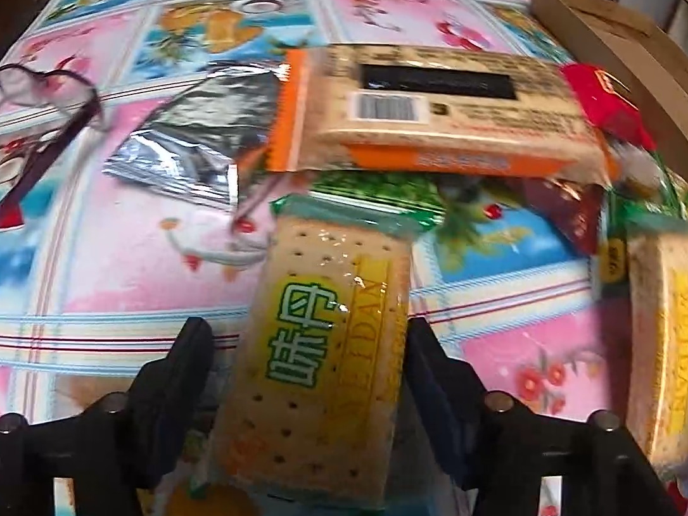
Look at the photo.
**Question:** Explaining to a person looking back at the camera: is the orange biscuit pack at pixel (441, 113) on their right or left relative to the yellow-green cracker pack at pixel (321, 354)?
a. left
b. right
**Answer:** a

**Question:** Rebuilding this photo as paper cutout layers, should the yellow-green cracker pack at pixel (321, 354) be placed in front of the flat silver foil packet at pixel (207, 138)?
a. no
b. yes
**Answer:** b

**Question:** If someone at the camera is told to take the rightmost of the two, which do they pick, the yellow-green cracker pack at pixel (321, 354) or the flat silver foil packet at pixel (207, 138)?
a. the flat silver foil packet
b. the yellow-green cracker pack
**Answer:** b

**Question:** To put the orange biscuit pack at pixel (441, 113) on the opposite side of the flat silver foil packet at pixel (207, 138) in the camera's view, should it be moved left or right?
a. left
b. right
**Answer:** a

